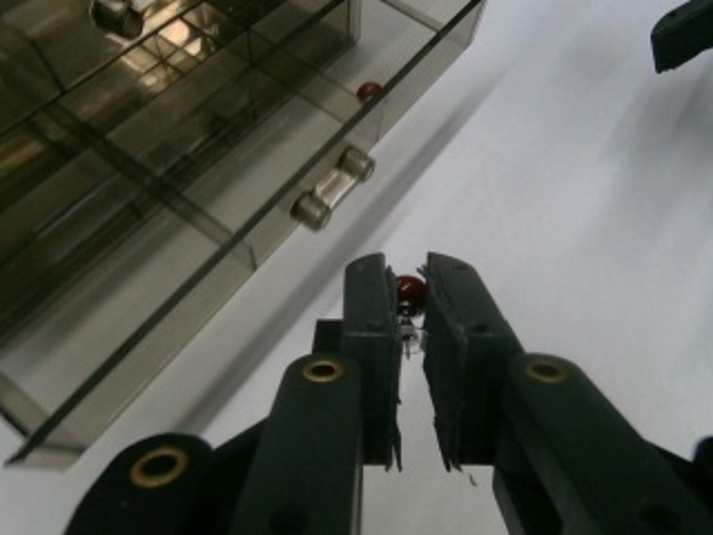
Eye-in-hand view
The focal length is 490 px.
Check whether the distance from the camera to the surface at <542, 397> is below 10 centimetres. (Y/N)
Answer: Y
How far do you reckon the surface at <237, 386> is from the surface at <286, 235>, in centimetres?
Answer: 6.0 centimetres
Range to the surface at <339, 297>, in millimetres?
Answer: 197 millimetres
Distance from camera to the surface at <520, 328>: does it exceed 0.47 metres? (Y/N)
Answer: N
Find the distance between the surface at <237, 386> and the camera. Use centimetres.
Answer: 17.9 centimetres
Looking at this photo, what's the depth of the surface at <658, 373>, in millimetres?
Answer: 188 millimetres
